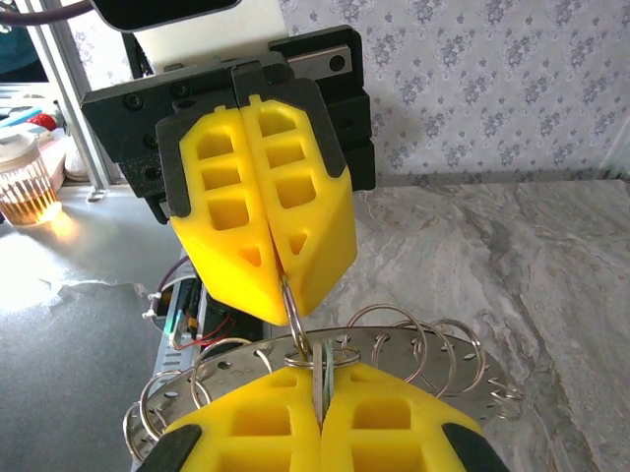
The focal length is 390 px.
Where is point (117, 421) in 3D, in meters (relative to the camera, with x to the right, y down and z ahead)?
(-0.196, 0.183, 0.376)

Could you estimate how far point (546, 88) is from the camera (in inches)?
27.19

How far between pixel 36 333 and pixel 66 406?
116mm

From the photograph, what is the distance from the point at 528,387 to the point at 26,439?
1.671 feet

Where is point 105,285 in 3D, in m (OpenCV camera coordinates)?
(-0.281, 0.066, 0.511)

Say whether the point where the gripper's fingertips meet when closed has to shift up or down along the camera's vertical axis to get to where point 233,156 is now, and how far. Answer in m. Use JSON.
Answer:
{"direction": "up", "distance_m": 0.058}

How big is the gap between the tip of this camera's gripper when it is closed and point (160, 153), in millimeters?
78

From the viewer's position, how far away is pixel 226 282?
0.104 metres

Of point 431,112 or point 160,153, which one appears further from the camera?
point 431,112

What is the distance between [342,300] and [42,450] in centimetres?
34.4

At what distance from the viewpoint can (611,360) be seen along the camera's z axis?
0.444 metres

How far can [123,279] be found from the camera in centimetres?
51.9

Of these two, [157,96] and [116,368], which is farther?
[116,368]

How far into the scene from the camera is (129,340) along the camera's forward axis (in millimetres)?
447

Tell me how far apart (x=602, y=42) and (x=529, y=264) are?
1.366 feet

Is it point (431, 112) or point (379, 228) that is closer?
point (379, 228)

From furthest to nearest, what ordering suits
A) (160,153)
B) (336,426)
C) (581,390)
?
(581,390) > (160,153) > (336,426)

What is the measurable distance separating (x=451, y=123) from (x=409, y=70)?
13.7 cm

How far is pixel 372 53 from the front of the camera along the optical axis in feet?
2.024

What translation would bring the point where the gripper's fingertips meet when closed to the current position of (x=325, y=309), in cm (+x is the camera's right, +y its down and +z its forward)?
(1.0, 5.8, 39.9)

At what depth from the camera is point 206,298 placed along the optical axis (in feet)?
1.599

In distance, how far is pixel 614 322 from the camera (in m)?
0.487

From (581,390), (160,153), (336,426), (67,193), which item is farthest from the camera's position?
(67,193)

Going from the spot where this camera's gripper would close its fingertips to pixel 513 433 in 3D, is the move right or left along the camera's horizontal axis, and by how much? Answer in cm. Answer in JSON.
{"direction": "right", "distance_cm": 19.5}

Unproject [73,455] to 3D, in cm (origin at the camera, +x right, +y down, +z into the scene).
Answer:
(-22.5, 20.3, 35.2)

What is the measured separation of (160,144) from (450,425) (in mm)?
103

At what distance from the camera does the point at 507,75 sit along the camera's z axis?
0.666 meters
